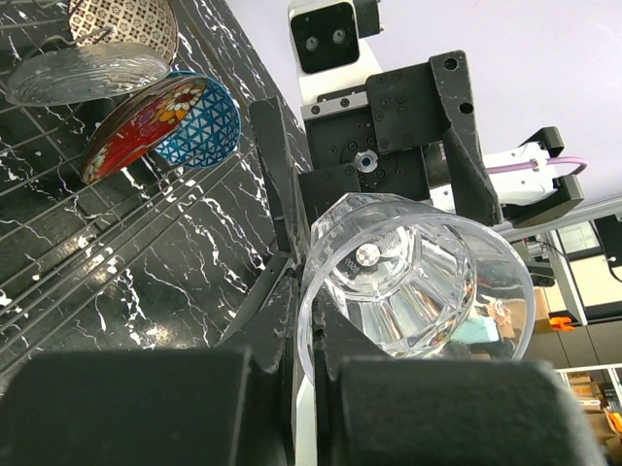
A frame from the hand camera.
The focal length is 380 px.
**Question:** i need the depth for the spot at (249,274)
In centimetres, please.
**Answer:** That's 57.3 centimetres.

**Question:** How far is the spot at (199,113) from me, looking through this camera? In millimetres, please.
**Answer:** The camera is 487 millimetres from the spot at (199,113).

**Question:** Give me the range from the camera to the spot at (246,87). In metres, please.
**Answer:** Estimated at 0.722 metres.

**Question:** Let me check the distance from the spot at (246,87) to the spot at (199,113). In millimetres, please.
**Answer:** They're about 268 millimetres apart.

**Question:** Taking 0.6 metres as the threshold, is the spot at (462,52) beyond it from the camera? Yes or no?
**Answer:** No

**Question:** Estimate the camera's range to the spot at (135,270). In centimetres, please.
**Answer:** The depth is 42.2 centimetres.

